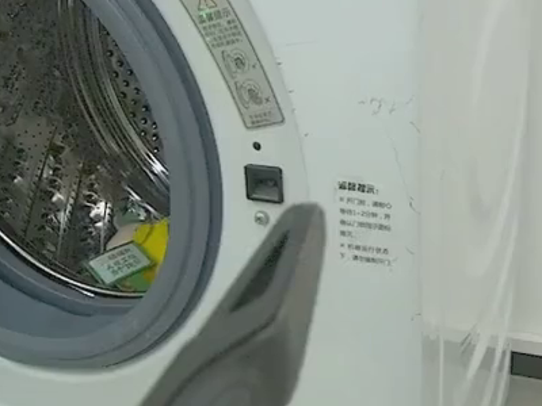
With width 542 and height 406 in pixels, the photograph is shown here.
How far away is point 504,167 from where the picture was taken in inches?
24.69

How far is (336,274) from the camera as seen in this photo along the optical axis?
0.375m

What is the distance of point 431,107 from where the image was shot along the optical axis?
33.1cm

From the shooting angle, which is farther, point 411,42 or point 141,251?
point 141,251

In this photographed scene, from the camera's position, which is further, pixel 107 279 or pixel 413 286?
pixel 107 279

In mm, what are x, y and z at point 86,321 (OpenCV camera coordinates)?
(-137, 91, 565)

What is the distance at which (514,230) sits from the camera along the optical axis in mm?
769

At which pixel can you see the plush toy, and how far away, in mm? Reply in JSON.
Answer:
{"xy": [130, 257], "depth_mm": 671}

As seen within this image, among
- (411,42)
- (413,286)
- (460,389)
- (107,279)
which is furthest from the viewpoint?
(107,279)

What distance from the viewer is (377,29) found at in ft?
1.027

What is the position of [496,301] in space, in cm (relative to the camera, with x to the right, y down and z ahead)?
(23.4, 10.5, 67.5)

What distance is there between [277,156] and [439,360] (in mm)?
167

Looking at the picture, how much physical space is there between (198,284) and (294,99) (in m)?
0.161

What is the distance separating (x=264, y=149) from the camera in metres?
0.391

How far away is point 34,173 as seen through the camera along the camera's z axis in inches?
26.48

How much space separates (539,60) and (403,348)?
53.3cm

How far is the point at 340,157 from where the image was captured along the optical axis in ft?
1.139

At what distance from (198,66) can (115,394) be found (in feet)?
0.875
